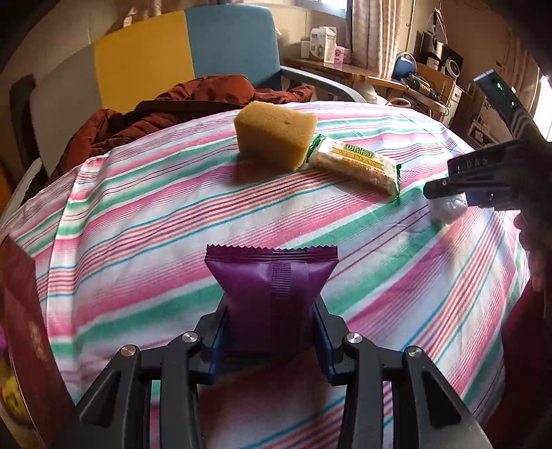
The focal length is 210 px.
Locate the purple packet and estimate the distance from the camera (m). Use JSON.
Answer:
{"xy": [271, 290], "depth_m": 0.082}

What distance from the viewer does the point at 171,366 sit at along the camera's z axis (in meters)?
0.057

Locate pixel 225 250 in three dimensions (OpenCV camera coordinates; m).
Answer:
(-0.019, 0.004, 0.085)

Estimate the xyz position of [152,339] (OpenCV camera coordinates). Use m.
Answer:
(-0.072, 0.060, 0.104)

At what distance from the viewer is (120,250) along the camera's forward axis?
0.460ft

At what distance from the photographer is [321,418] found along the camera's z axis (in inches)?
3.20

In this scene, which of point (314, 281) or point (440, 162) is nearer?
point (314, 281)

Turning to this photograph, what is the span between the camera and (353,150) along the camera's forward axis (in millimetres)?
207

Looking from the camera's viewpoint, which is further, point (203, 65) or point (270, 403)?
point (203, 65)

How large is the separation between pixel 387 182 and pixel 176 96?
1.453 ft

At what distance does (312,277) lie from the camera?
3.27 inches

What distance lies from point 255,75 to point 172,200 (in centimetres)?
82.2

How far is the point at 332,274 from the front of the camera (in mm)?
138

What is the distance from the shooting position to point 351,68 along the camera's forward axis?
77.4 cm

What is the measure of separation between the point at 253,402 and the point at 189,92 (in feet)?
1.724

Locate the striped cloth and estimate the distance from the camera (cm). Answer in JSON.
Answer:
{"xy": [145, 221], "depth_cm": 16.0}

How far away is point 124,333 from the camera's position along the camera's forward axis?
0.103 m

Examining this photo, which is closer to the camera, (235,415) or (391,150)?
(235,415)

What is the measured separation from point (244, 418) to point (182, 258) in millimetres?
111
